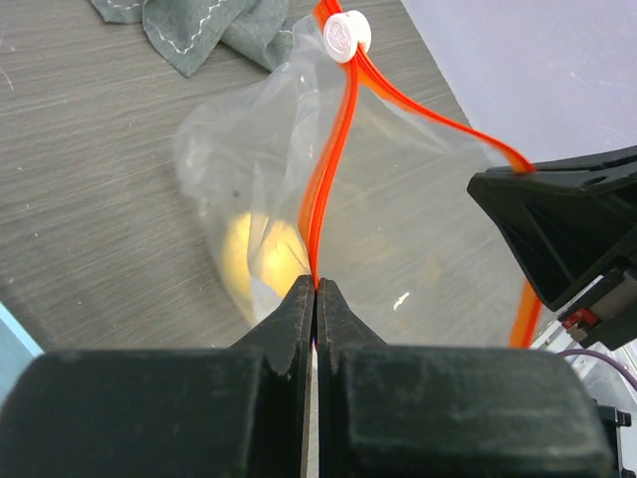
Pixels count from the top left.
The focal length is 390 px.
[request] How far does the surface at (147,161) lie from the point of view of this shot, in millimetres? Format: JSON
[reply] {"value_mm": 391}
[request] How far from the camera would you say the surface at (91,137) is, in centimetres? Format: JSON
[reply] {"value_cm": 37.5}
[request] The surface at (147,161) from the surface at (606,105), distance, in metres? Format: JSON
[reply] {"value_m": 0.579}
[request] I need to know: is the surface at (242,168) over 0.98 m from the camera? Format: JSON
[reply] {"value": false}
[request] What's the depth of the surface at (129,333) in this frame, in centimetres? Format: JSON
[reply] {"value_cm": 34.4}
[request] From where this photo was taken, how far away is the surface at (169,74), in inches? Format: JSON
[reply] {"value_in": 16.8}
